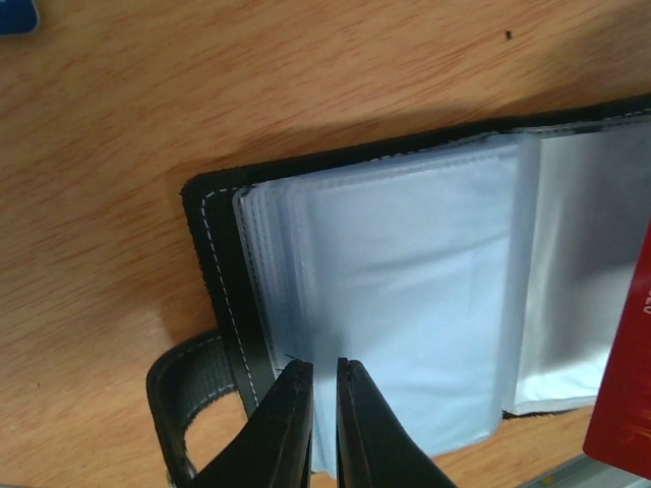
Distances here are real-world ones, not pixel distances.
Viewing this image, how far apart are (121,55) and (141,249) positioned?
1.61 inches

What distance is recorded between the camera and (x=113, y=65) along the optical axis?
2.98 inches

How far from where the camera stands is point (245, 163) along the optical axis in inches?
3.50

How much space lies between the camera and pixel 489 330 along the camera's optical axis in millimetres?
106

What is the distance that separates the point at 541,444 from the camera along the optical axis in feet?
0.529

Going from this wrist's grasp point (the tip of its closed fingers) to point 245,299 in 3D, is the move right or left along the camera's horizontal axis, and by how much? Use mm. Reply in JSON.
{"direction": "left", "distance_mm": 19}

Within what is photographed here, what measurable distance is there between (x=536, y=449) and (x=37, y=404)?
178 millimetres

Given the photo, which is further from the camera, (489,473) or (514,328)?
(489,473)

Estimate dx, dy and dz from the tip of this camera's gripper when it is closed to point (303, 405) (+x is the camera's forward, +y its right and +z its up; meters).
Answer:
(-0.020, -0.004, 0.003)

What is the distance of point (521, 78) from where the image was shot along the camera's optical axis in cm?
9.6

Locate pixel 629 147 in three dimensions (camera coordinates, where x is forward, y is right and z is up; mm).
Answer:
(96, 75, 23)

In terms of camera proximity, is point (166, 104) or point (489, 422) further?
point (489, 422)

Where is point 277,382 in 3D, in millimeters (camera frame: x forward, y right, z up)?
(79, -9, -28)

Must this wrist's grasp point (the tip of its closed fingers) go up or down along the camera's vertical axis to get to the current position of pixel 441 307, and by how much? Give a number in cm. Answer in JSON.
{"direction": "up", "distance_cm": 1.7}

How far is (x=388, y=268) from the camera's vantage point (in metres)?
0.091

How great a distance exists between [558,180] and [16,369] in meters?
0.141

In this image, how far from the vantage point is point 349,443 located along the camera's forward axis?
0.064m

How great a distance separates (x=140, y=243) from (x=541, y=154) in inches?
3.79

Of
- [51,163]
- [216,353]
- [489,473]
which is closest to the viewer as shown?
[51,163]

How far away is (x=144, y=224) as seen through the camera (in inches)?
3.50

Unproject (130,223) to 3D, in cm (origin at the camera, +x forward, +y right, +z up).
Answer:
(8.8, -4.3, 0.4)

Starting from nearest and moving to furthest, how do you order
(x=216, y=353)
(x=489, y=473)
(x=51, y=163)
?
(x=51, y=163)
(x=216, y=353)
(x=489, y=473)

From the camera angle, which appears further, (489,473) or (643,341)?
(489,473)

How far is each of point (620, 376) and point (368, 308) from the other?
6.5cm

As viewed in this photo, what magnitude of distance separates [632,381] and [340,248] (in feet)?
0.259

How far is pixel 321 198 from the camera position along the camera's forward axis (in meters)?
0.080

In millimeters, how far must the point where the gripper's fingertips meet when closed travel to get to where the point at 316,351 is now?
8
